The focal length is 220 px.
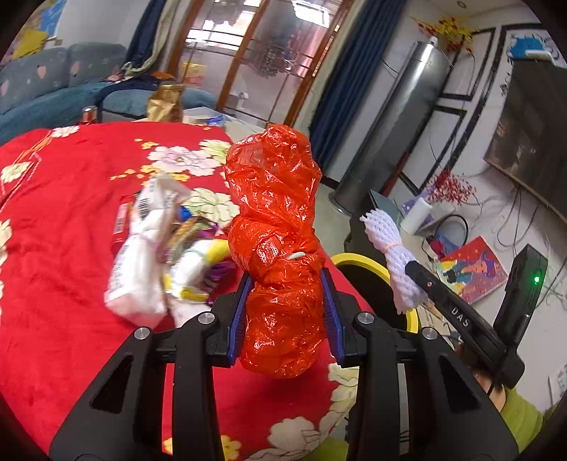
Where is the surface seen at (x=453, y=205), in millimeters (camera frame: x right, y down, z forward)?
(980, -118, 973)

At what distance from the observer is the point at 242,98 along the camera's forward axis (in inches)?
83.36

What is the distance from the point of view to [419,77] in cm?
117.8

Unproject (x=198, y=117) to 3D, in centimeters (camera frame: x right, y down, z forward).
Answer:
(-51.7, -66.6, 115.2)

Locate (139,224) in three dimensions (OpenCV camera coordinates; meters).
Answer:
(-0.150, -0.001, 0.193)

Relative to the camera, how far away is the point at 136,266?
15.4 centimetres

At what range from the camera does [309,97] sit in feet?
5.766

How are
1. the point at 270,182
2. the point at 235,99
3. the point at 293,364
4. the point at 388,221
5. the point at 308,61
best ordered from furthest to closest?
the point at 235,99 > the point at 308,61 > the point at 388,221 > the point at 270,182 > the point at 293,364

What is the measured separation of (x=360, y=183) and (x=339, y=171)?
459 millimetres

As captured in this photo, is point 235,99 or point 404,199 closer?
point 404,199

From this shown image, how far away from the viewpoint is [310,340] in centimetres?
10.2

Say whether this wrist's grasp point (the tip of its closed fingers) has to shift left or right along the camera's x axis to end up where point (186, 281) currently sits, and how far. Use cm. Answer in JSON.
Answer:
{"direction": "left", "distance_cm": 8.8}

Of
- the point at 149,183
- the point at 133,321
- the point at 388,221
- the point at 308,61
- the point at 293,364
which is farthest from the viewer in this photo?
the point at 308,61

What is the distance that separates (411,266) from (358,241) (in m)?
1.076

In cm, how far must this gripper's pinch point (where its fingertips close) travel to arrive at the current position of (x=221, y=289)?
13.9

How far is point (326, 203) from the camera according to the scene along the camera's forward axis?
195.0cm

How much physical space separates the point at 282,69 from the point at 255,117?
635 millimetres

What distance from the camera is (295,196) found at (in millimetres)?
122

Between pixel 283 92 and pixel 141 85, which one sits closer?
pixel 141 85

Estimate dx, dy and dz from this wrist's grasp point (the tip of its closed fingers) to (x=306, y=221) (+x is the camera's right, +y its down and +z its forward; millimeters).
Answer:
(13, -37, -10)

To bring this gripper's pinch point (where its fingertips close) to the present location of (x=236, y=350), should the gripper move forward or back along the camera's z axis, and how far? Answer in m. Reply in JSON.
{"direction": "back", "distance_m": 0.062}

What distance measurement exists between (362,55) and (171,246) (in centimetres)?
210.7

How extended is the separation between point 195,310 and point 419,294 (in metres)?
0.228

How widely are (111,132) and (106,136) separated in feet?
0.113

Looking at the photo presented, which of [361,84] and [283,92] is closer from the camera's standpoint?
[361,84]

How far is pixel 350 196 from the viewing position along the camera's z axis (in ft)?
6.097

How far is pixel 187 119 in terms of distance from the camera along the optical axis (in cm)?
109.3
